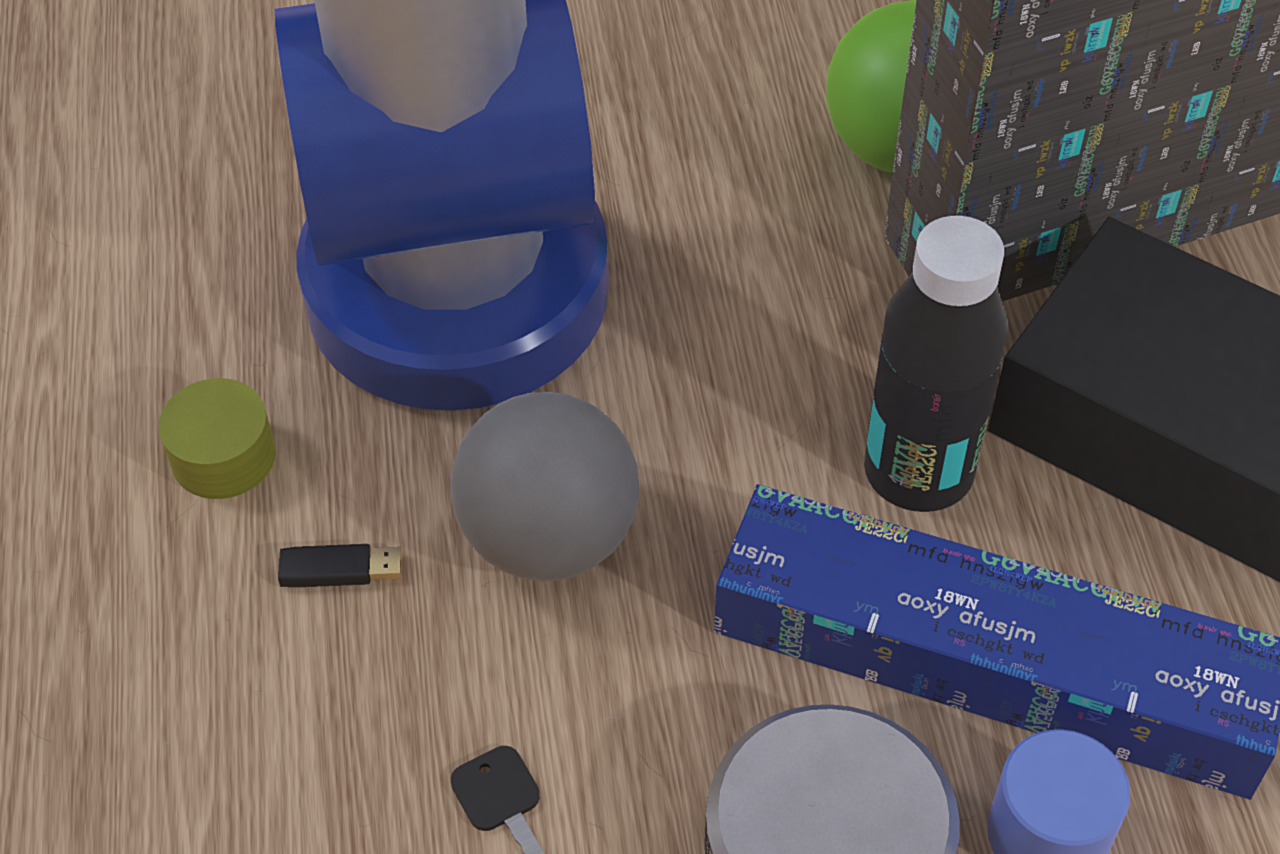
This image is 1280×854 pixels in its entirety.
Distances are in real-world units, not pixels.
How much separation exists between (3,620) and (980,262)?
0.387 meters

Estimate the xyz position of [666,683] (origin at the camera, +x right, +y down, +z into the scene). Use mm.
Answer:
(10, 95, 722)

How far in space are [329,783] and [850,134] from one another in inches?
13.96

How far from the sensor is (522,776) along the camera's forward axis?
0.698 m

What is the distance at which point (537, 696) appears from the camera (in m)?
0.720

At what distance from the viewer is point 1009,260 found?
0.806m

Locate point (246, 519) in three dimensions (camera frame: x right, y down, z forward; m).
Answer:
(-0.154, 0.036, 0.767)

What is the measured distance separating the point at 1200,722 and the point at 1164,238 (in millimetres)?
248

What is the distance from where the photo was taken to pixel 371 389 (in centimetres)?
79.5

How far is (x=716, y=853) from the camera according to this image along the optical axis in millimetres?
649

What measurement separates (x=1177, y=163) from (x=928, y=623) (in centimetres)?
23.5

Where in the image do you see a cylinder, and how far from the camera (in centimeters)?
(1058, 797), 65.1 centimeters

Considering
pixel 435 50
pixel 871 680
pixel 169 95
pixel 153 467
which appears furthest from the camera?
pixel 169 95

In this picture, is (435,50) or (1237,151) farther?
(1237,151)

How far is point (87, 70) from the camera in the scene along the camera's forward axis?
36.09 inches

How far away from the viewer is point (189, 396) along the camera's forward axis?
772 millimetres

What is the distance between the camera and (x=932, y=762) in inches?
26.18

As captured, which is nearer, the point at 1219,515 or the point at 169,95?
the point at 1219,515

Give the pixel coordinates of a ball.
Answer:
(544,486)
